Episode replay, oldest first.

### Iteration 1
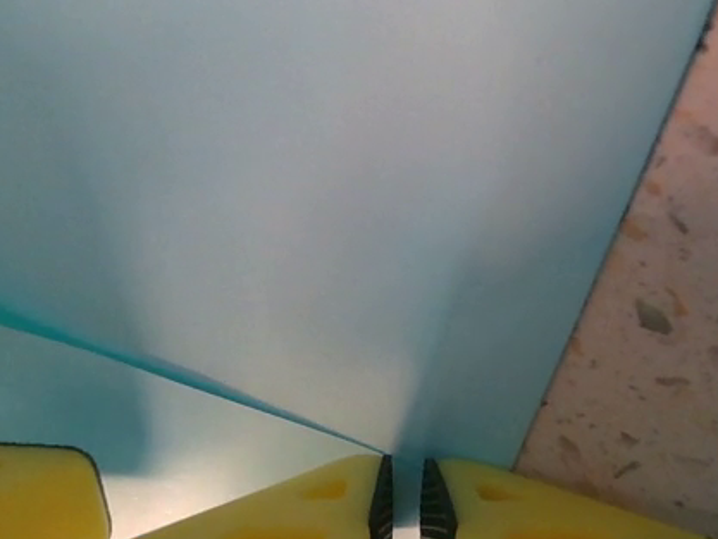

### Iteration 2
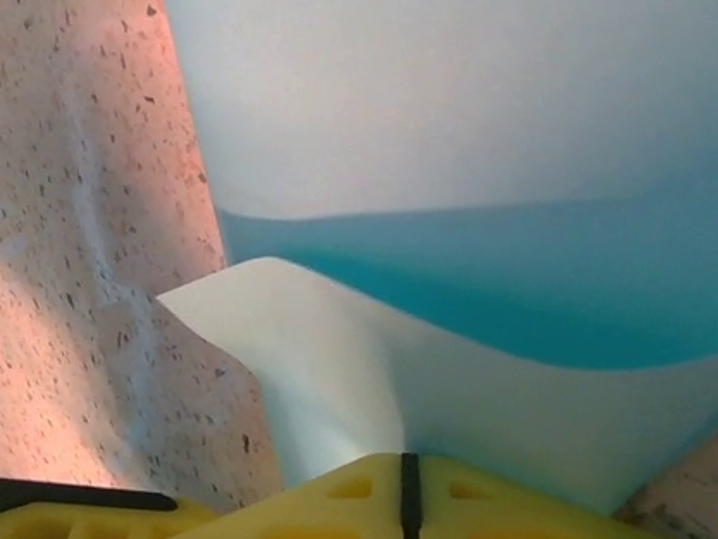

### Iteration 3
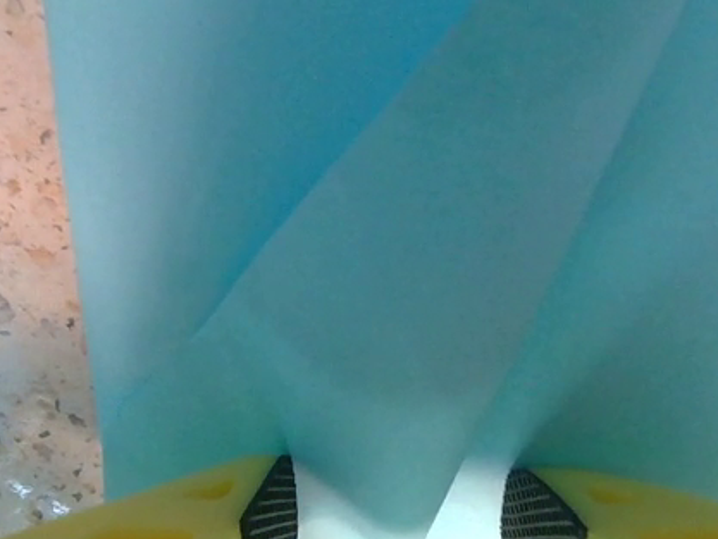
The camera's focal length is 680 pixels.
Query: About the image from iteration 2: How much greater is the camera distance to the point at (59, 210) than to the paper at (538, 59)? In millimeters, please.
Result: Roughly 100 millimeters.
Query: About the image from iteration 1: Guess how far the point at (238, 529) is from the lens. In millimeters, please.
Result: Estimated at 72 millimeters.
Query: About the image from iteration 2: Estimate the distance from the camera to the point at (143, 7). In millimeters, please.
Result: Around 110 millimeters.
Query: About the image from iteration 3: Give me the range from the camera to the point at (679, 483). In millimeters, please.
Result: 83 millimeters from the camera.
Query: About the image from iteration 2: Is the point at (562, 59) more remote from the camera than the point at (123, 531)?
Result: no
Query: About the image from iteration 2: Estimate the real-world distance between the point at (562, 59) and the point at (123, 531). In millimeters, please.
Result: Best guess: 111 millimeters.
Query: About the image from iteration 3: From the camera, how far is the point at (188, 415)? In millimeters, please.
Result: Maybe 99 millimeters.
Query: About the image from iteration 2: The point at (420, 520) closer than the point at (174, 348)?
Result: yes
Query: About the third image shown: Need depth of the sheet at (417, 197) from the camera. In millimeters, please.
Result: That's 77 millimeters.
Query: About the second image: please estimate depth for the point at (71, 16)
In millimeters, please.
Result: Its depth is about 128 millimeters.
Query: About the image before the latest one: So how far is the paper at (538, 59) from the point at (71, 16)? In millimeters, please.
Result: The distance is about 101 millimeters.
